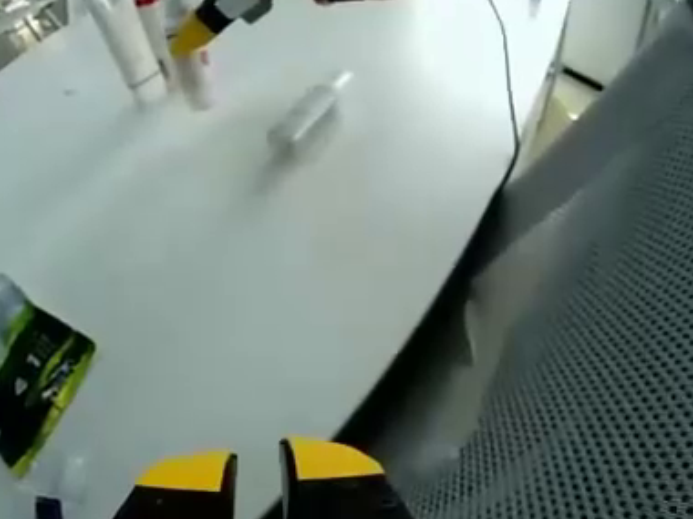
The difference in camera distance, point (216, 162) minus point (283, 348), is 9.4 cm.
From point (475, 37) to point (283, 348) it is 50.4 cm.
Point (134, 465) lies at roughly 17.4 cm from the camera.
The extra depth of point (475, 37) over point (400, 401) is 25.8 cm.
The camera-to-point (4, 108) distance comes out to 46.2 cm.
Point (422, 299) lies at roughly 24.1 cm from the camera.
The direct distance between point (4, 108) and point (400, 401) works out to 78.2 cm.
